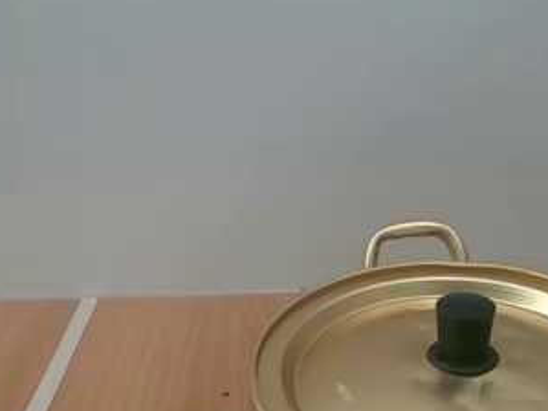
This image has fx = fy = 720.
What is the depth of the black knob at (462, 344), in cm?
27.6
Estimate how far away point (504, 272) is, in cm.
35.0
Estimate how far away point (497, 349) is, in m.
0.289
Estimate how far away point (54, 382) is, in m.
0.416
